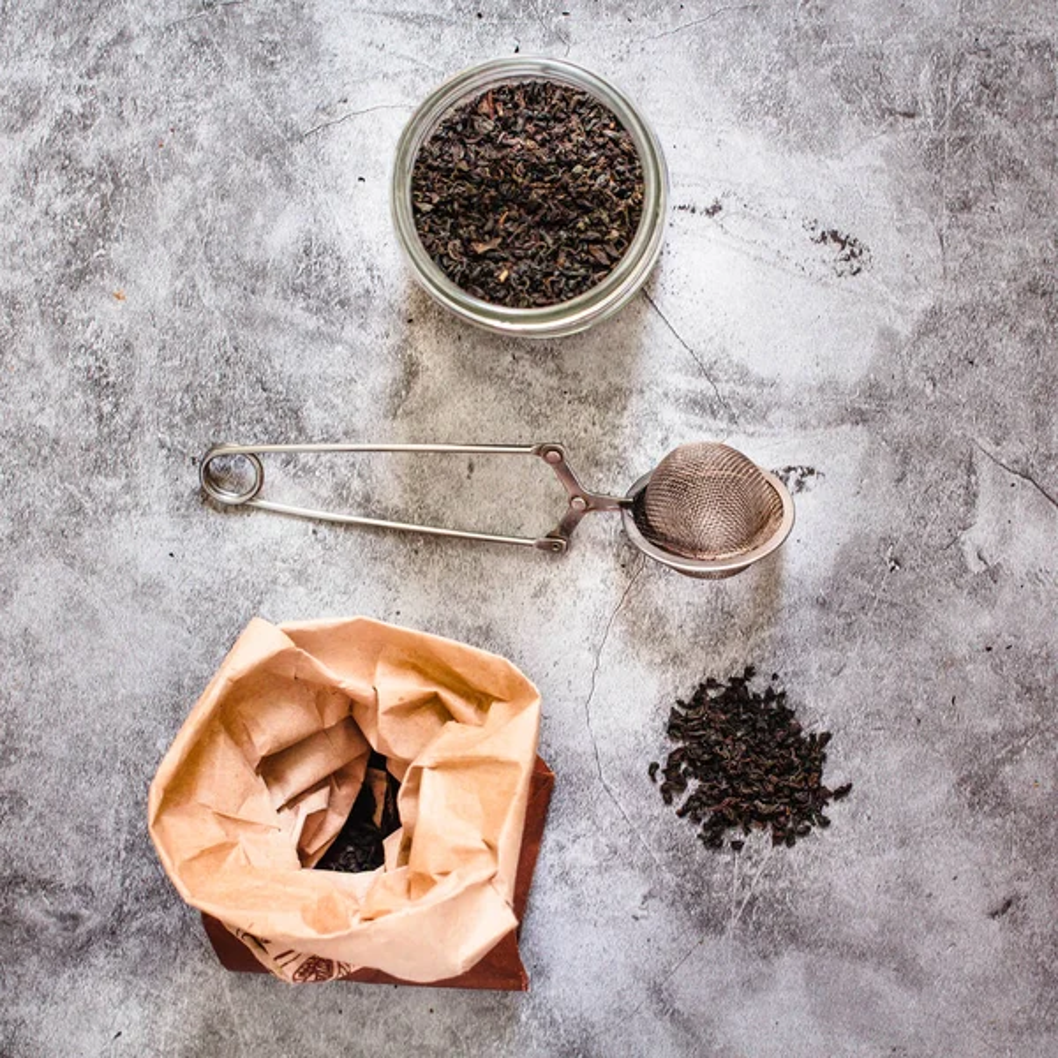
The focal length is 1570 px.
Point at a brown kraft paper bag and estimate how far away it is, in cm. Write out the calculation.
Location: (314, 776)
Edge pixels: (149, 808), (526, 787)
Apparent size = √((526 - 149)² + (808 - 787)²) = 378 px
True size ≈ 9.9 cm
Distance = focal length × true size / apparent size = 1570 × 9.9 / 378 = 41.1 cm
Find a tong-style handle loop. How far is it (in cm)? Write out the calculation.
Location: (281, 508)
Edge pixels: (200, 473), (623, 501)
Apparent size = √((623 - 200)² + (501 - 473)²) = 424 px
True size ≈ 11.6 cm
Distance = focal length × true size / apparent size = 1570 × 11.6 / 424 = 43.0 cm
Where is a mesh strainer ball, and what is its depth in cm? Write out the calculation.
Location: (707, 503)
Edge pixels: (635, 501), (782, 506)
Apparent size = √((782 - 635)² + (506 - 501)²) = 147 px
True size ≈ 4.0 cm
Distance = focal length × true size / apparent size = 1570 × 4.0 / 147 = 42.7 cm
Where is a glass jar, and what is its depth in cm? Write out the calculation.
Location: (602, 290)
Edge pixels: (450, 78), (609, 314)
Apparent size = √((609 - 450)² + (314 - 78)²) = 285 px
True size ≈ 7.4 cm
Distance = focal length × true size / apparent size = 1570 × 7.4 / 285 = 40.8 cm
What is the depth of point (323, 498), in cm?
44.4
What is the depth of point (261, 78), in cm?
44.2
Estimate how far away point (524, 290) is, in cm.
41.1
